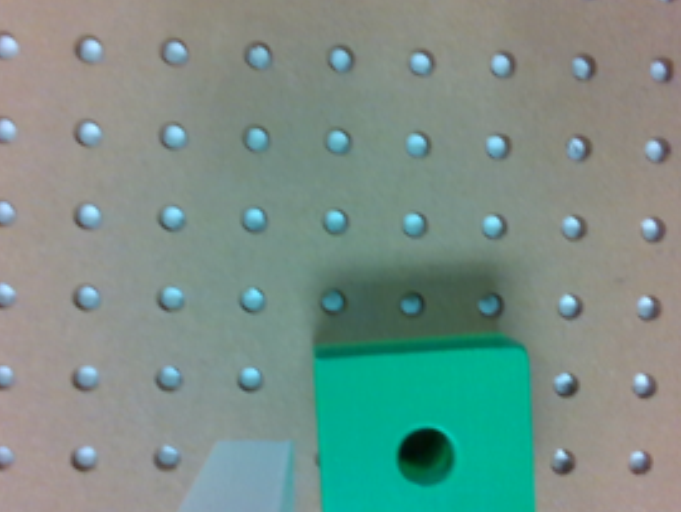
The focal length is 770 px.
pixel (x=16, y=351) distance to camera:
9 inches
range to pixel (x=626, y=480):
10 inches
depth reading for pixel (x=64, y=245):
9 inches
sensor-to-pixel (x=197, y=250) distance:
9 inches
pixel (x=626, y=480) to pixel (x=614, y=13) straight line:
6 inches
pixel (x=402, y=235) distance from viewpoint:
10 inches
